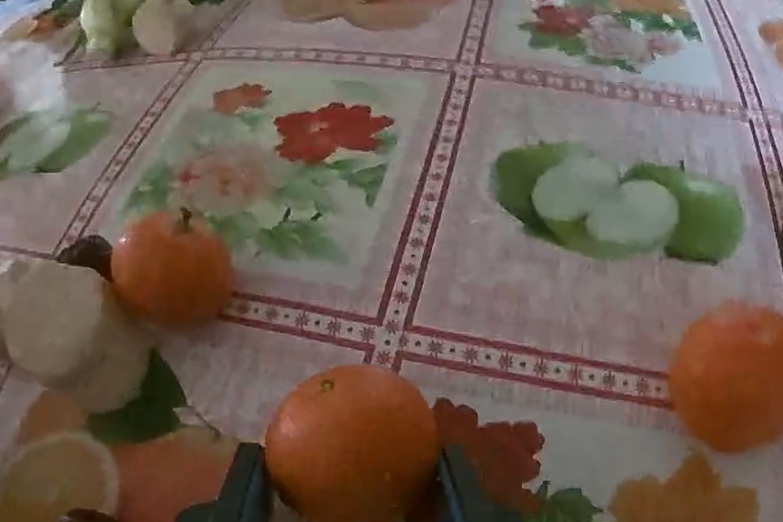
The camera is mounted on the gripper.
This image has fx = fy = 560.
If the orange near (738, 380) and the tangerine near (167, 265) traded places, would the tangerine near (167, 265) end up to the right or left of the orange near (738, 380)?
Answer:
Right
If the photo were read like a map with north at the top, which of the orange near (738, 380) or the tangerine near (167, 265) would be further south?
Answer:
The orange
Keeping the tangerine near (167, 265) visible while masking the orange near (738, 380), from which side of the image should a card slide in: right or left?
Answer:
Right
